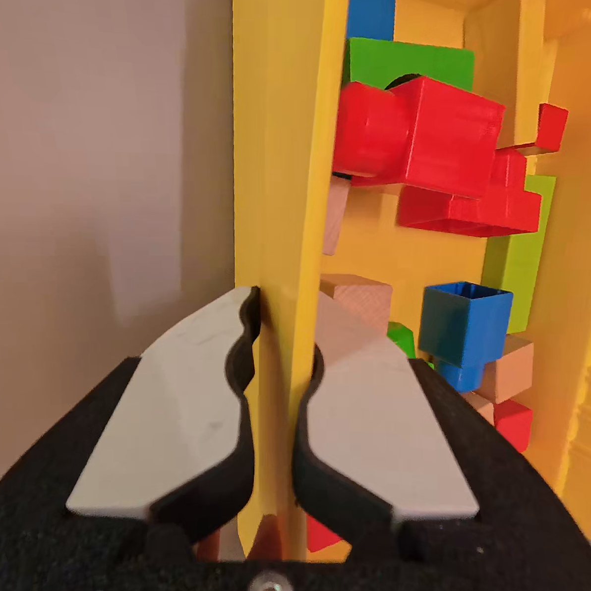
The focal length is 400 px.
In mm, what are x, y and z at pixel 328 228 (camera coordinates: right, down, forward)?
(13, -25, 161)

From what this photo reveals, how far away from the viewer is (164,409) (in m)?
0.077

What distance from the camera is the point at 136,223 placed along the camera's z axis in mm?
159

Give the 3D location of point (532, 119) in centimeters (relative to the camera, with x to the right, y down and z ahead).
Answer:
(10.4, -7.6, 18.9)

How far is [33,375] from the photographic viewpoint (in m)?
0.151

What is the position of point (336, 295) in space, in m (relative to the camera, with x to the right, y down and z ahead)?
(0.016, 0.001, 0.164)

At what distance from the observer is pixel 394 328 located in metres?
0.205

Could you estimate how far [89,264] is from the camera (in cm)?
15.4

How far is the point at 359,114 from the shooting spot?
0.136m

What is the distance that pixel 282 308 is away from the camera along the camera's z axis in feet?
0.335

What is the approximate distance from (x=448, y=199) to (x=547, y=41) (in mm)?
110

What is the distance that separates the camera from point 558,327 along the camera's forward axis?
0.754 feet

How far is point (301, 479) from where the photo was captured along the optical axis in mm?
73
